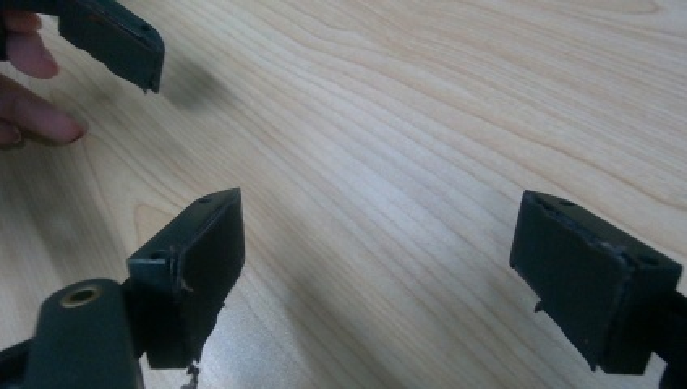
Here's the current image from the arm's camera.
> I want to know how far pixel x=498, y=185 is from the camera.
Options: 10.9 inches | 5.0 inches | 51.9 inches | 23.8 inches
5.0 inches
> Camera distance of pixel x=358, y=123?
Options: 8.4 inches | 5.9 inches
5.9 inches
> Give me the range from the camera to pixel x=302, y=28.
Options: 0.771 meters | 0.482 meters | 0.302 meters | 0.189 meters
0.189 meters
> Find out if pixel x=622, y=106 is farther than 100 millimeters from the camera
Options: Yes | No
Yes
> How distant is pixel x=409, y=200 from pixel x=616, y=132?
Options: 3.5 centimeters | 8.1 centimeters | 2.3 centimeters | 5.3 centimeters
8.1 centimeters
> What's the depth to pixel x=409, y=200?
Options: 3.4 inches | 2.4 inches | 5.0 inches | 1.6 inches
5.0 inches
